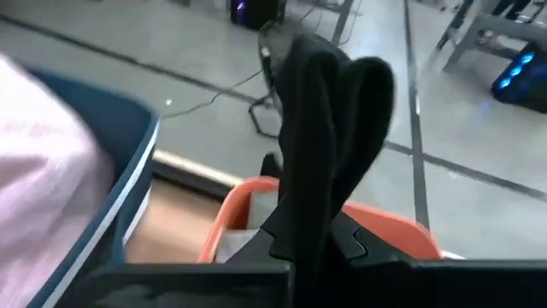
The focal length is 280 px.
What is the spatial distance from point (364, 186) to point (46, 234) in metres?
1.506

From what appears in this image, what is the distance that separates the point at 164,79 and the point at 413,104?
187.7 centimetres

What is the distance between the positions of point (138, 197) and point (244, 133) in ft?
4.629

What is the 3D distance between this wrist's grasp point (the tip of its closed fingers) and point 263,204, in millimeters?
164

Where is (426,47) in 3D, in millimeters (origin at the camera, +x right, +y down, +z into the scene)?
(1631, -1190, 3061)

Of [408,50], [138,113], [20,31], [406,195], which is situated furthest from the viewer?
[408,50]

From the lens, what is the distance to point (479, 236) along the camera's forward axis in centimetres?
145.0

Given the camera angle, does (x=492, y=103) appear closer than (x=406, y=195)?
No

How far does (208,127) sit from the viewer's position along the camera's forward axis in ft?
5.372

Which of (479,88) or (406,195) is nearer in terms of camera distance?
(406,195)

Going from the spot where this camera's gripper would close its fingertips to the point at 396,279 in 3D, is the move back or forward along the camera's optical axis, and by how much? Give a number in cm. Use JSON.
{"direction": "back", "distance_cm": 7.0}

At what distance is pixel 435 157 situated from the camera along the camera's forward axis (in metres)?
1.801

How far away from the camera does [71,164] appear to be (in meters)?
0.201

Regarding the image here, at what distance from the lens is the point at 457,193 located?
1.630 metres

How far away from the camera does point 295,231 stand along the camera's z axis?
0.235 feet

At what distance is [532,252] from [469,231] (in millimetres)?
334

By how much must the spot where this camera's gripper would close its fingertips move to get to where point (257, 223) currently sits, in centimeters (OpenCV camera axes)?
(-3.1, 4.8, 15.7)

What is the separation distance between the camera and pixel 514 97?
242.4cm

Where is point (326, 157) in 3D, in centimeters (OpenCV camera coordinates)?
(1.2, 0.1, 7.1)

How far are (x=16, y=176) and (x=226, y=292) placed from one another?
0.212 m

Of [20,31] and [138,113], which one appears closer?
[138,113]

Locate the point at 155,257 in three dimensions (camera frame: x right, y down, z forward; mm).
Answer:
(-128, 105, 283)

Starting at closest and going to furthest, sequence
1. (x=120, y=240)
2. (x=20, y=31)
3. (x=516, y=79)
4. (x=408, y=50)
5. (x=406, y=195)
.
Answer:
(x=120, y=240), (x=406, y=195), (x=20, y=31), (x=516, y=79), (x=408, y=50)

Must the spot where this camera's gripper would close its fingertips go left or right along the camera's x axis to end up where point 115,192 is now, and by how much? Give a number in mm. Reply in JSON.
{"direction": "left", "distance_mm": 123}

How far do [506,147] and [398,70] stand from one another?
1067 millimetres

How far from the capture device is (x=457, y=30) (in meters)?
2.828

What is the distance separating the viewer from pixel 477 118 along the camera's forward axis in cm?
221.3
